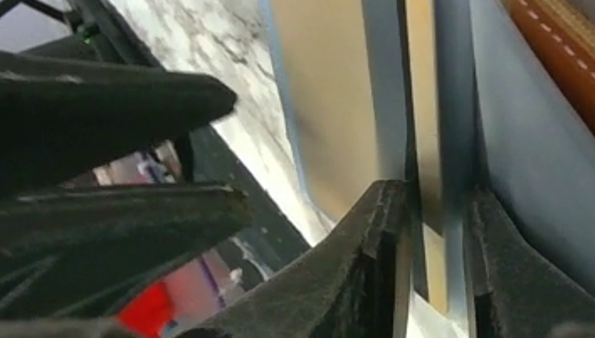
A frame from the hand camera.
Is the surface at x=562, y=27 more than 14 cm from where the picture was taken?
no
